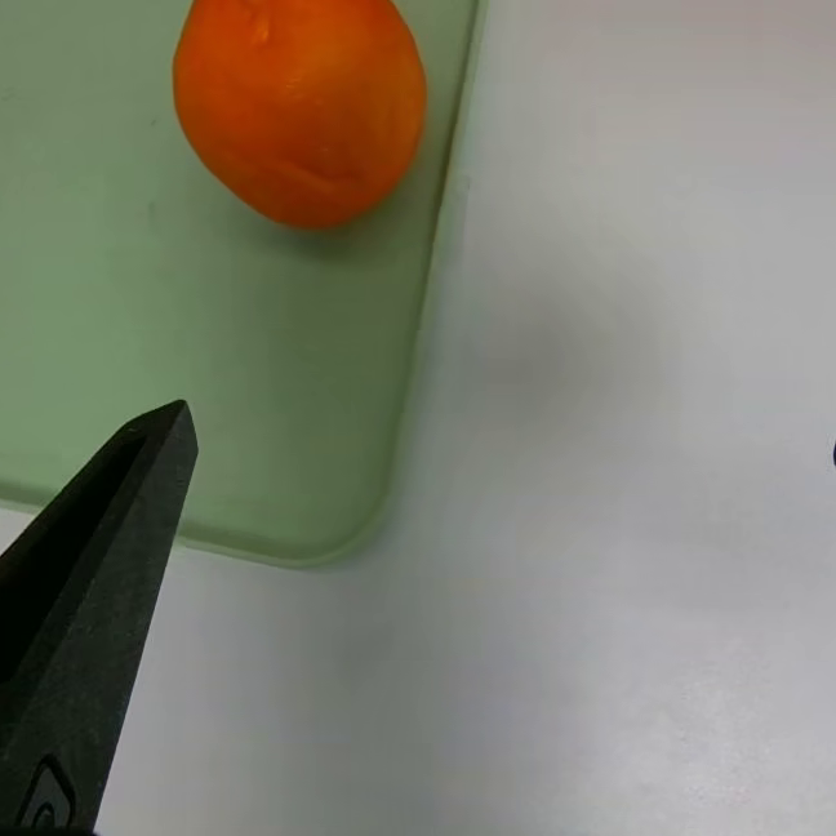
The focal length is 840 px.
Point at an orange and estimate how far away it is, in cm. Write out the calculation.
Position in the image: (301, 109)
Opposite edges: (177, 114), (425, 114)
Size in the image = 425 - 177 = 248 px
Physical size: about 7.2 cm
Distance = focal length * physical size / size in the image = 840 * 7.2 / 248 = 24.4 cm
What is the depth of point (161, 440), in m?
0.11
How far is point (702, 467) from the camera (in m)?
0.28
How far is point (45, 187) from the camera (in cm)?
30.6
